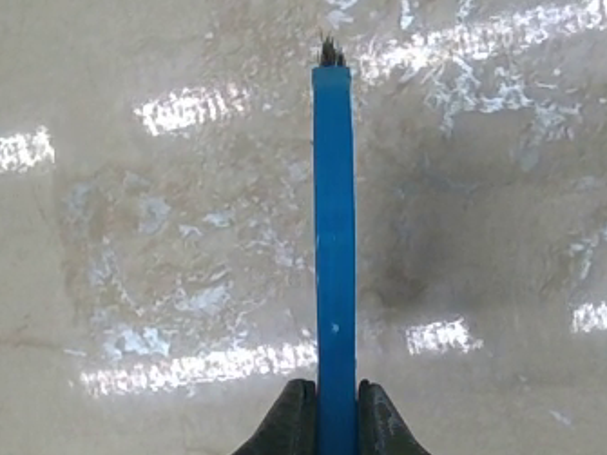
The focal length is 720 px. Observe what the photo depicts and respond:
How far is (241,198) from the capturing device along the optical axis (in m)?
0.269

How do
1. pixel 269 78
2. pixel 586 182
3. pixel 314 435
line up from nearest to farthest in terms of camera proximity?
1. pixel 314 435
2. pixel 586 182
3. pixel 269 78

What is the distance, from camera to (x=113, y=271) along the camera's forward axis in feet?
0.950

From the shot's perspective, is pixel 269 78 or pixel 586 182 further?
pixel 269 78

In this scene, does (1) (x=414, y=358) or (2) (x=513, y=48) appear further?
(1) (x=414, y=358)

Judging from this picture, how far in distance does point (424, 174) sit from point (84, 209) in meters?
0.135

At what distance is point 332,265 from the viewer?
13.3 cm

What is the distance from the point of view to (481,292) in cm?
24.9

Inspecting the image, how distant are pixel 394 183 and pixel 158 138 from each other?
0.297 ft

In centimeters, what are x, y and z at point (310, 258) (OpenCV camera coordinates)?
(0.3, 1.2, 26.5)

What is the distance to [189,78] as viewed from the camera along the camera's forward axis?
0.880ft

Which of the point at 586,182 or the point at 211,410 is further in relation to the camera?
the point at 211,410

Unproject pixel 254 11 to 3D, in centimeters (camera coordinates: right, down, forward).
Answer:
(-1.6, -7.4, 25.7)

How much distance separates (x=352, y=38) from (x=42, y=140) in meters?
0.128

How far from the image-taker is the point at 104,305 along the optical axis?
293 millimetres

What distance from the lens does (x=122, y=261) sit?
288 millimetres

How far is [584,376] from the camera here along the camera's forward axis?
24.2 cm

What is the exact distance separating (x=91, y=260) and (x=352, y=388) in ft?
0.627

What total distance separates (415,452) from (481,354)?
0.526 ft

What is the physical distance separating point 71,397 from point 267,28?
17.3cm

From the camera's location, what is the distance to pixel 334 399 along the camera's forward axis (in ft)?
0.407

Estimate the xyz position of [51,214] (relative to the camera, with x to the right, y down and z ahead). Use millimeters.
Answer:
(-100, -4, 293)

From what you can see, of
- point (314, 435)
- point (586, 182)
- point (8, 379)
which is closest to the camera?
point (314, 435)
